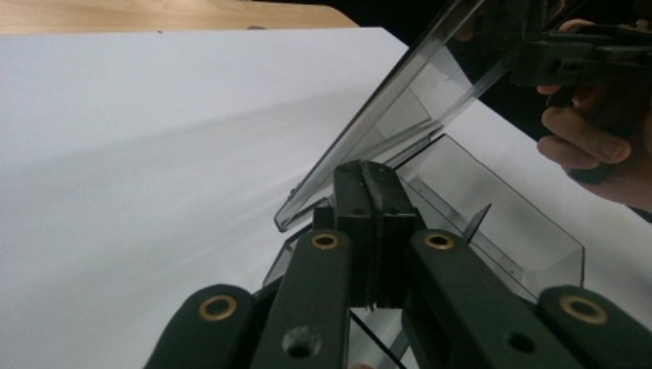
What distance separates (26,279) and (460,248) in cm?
14.7

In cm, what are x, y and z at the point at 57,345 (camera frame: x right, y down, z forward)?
(-8.9, 5.4, 11.1)

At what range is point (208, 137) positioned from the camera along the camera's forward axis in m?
0.209

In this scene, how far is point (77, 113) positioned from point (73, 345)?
0.408 ft

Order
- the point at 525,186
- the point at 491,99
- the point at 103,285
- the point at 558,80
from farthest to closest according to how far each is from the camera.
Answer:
the point at 491,99
the point at 525,186
the point at 558,80
the point at 103,285

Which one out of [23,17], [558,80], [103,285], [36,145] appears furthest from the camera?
[23,17]

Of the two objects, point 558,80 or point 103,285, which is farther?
point 558,80

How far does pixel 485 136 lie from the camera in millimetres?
418

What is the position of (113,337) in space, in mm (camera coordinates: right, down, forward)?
(-76, 55, 118)

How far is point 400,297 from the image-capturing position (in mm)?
80

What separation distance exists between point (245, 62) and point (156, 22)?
104 mm

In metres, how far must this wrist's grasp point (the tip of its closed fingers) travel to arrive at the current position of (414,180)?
0.168

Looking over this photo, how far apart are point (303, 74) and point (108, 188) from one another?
8.46 inches

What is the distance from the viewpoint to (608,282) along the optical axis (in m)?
0.297

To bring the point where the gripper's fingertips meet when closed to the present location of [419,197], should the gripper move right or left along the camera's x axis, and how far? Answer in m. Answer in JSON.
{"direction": "right", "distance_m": 0.062}

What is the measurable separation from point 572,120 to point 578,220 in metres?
0.186

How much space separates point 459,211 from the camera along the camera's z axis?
26.4 cm

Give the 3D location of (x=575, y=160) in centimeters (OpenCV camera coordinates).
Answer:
(18.7, -1.7, 24.5)

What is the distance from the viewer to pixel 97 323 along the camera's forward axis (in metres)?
0.119

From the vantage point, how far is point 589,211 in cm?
39.7

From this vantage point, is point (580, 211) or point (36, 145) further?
point (580, 211)

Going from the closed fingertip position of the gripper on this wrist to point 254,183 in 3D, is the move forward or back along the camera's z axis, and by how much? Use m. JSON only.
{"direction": "forward", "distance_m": 0.086}

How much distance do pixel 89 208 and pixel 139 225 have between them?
0.071 feet

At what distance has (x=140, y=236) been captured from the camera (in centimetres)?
14.8

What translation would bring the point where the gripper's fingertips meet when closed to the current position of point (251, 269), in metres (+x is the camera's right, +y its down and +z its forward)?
(-0.046, 0.035, 0.047)

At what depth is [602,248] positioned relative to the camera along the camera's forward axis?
340 millimetres

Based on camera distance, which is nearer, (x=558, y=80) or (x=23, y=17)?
(x=558, y=80)
